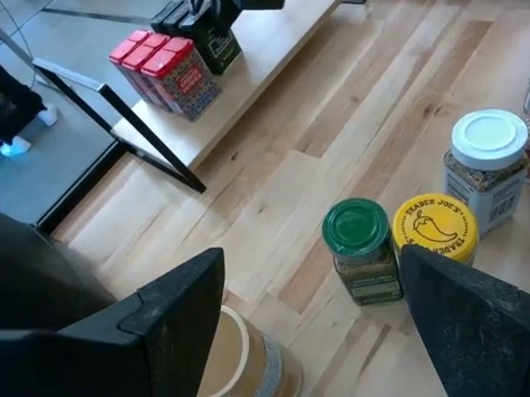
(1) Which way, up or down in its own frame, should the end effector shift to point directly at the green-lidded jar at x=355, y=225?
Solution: down
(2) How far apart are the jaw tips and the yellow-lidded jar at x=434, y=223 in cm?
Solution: 14.1 cm
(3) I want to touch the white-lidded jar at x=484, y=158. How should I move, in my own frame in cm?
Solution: right 12.6 cm; up 0.1 cm; forward 13.2 cm
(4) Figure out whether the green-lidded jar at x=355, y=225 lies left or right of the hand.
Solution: right
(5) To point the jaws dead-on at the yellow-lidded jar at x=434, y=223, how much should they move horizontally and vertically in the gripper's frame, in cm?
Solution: right 8.7 cm; down 3.4 cm
